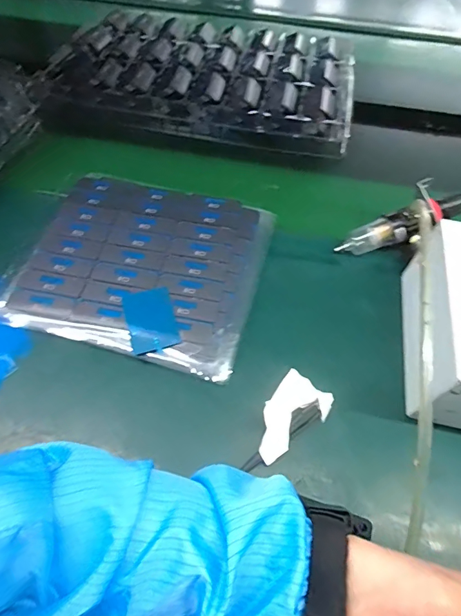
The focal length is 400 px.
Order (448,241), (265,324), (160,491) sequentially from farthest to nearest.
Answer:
(265,324) → (448,241) → (160,491)

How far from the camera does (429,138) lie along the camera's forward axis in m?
0.642

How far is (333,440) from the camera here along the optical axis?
39.3cm

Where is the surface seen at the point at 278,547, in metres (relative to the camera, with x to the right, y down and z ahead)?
(0.027, 0.136, 0.235)

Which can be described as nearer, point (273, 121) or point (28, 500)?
point (28, 500)

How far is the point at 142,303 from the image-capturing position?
16.74 inches

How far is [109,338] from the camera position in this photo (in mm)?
408

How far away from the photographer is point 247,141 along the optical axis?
60.8cm

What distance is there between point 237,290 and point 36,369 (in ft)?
0.728

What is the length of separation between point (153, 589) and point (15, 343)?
0.281 meters

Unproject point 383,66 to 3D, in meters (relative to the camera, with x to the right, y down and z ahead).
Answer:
(0.325, -0.513, 0.810)

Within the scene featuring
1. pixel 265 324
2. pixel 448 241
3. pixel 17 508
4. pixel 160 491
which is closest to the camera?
pixel 17 508

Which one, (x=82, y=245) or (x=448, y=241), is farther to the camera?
(x=82, y=245)

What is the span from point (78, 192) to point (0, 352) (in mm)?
228

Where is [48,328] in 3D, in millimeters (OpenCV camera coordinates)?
(-190, 20, 413)

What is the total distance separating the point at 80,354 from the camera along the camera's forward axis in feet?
1.332

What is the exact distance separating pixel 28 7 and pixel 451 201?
103.0cm

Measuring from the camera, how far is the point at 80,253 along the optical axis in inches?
18.08

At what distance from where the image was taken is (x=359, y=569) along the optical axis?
232 mm

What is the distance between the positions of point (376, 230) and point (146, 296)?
0.917 feet

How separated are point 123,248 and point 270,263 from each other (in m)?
0.175

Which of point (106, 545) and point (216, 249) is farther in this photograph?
point (216, 249)

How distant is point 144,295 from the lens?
0.431m
